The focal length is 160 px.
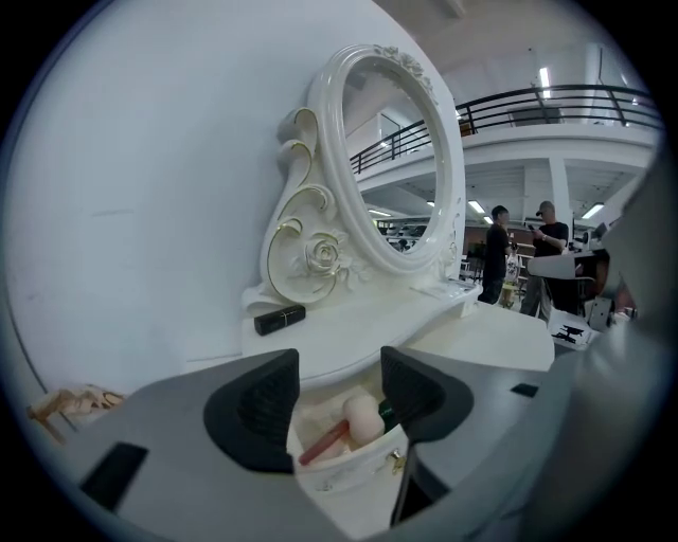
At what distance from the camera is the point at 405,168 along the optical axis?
10.057 ft

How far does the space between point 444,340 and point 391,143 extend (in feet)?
16.932

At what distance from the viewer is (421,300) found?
13.45 inches

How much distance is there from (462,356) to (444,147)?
2.139 feet

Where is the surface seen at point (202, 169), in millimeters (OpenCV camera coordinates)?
(-174, -127, 150)

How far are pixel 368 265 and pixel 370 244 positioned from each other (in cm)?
4.5

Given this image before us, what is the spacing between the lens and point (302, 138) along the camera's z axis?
0.647 feet

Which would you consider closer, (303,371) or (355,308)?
(303,371)

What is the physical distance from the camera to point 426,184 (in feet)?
10.825

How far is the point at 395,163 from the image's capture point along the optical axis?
329.1cm

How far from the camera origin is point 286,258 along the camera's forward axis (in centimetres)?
22.2

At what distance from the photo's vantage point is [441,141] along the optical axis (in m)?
0.424

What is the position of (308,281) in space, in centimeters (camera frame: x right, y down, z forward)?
(-4.5, 2.0, 24.3)

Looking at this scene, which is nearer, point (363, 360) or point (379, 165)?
point (363, 360)

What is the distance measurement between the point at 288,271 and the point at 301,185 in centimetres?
12.7

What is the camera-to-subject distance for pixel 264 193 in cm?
20.0
